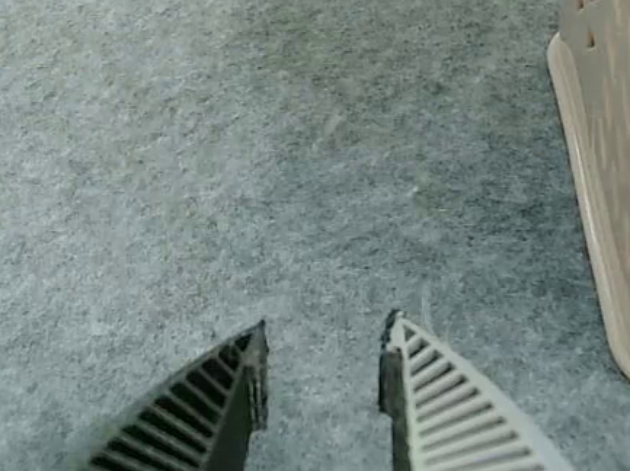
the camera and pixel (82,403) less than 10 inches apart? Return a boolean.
True
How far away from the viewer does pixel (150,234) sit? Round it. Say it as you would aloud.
Ten inches
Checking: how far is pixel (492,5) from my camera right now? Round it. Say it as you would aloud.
Ten inches
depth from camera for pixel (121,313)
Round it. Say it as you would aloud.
Nine inches
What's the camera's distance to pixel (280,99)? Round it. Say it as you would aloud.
Eleven inches
